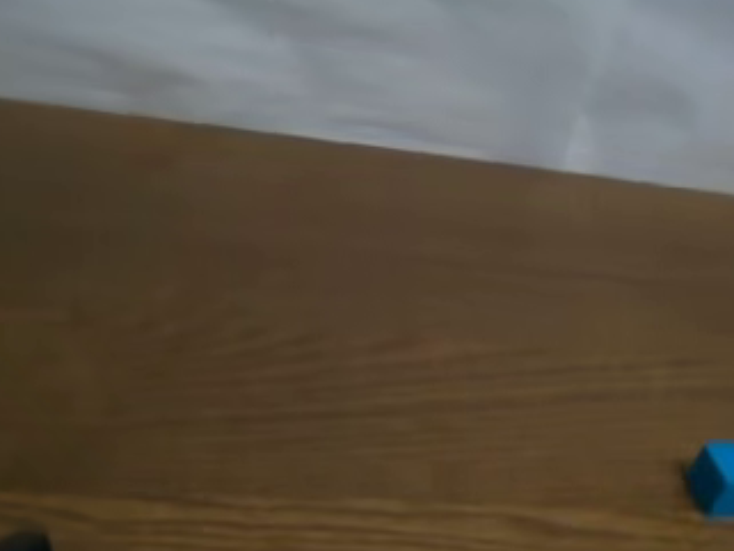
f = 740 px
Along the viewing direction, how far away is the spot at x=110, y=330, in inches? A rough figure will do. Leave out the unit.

16

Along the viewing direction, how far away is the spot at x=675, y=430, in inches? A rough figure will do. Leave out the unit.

16

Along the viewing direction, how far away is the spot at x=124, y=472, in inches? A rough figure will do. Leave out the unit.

13

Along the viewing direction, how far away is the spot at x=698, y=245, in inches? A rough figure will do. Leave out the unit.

24

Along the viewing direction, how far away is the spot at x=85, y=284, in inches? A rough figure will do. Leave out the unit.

17

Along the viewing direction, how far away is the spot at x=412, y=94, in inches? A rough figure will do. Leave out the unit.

25

